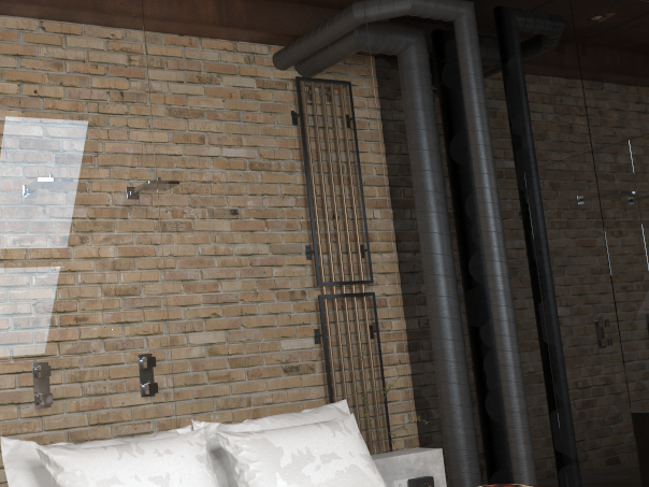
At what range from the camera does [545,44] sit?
559 cm

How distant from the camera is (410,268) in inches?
260

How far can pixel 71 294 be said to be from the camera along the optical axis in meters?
4.24

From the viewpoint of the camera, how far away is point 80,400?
4185 millimetres

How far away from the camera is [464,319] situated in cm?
617

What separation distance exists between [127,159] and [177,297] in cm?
70

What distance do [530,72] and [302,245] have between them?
5.93 feet

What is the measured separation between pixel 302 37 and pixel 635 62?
1.76 m

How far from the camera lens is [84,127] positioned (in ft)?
14.4

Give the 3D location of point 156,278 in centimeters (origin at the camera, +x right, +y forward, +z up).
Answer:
(-80, 449, -17)

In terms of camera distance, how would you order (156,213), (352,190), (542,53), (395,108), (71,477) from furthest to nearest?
(395,108), (542,53), (352,190), (156,213), (71,477)

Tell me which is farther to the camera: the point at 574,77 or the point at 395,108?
the point at 395,108

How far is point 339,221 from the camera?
5154mm

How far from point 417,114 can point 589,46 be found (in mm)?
1215

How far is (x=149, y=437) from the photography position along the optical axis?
160 inches

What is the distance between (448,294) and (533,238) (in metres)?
0.65

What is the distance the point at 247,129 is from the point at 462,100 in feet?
5.94

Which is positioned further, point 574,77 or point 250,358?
point 574,77

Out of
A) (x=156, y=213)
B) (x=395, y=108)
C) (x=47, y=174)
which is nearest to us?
(x=47, y=174)

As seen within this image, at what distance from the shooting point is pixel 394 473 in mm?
4835

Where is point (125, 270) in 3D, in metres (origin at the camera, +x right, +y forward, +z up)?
(-0.93, 4.40, -0.13)

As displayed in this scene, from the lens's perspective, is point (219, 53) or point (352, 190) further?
point (352, 190)

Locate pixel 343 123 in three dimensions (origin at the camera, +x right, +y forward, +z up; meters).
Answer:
(0.10, 5.29, 0.67)
